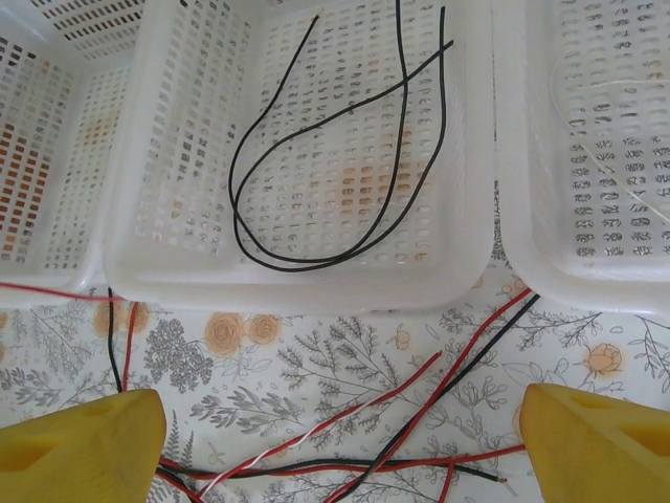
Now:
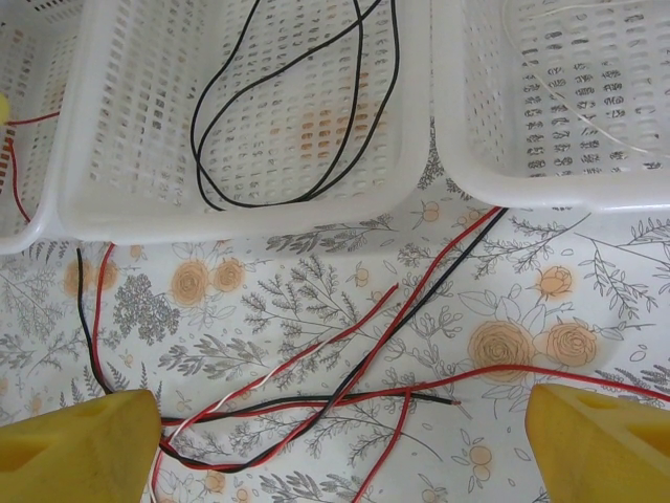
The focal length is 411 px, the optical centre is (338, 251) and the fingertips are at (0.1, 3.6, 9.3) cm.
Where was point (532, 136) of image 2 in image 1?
[579, 208]
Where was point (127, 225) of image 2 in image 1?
[173, 289]
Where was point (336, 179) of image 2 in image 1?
[378, 239]
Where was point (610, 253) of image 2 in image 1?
[662, 333]
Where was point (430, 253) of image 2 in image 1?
[474, 320]
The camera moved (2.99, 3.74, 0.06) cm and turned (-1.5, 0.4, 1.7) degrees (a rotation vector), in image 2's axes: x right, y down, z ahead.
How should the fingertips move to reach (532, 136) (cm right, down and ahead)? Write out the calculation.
In image 1: (579, 208)
Lens distortion: small
Without the rotation = (579, 208) rotated by (1.5, -0.4, -1.7) degrees = (574, 190)
Parallax in y = 190 - 136 = 54 px
Pixels from centre = 190 - 251 = -61 px
Depth = (focal length * move down - pixels from centre * move ahead) / parallax = (411 * 3.74 - (-61) * 0.06) / 54 = (1537.14 - (-3.66)) / 54 = 1540.8 / 54 = 28.5 cm
Right of the camera = (x - centre x) * depth / focal length = (532 - 338) * 28.5 / 411 = 13.5 cm
Down from the camera = (y - centre y) * depth / focal length = (136 - 251) * 28.5 / 411 = -8.0 cm
From the fingertips = (right, down, depth) - fingertips = (13.5, -8.0, 28.5) - (0.1, 3.6, 9.3) = (13.4, -11.6, 19.2) cm
Would the fingertips close on that exact spot? no
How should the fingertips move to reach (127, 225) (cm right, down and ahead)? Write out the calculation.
In image 1: (173, 289)
Lens distortion: small
Without the rotation = (173, 289) rotated by (1.5, -0.4, -1.7) degrees = (171, 283)
Parallax in y = 283 - 225 = 58 px
Pixels from centre = 283 - 251 = 32 px
Depth = (focal length * move down - pixels from centre * move ahead) / parallax = (411 * 3.74 - 32 * 0.06) / 58 = (1537.14 - 1.92) / 58 = 1535.22 / 58 = 26.5 cm
Right of the camera = (x - centre x) * depth / focal length = (127 - 338) * 26.5 / 411 = -13.6 cm
Down from the camera = (y - centre y) * depth / focal length = (225 - 251) * 26.5 / 411 = -1.7 cm
From the fingertips = (right, down, depth) - fingertips = (-13.6, -1.7, 26.5) - (0.1, 3.6, 9.3) = (-13.7, -5.3, 17.2) cm
Would the fingertips close on that exact spot? no
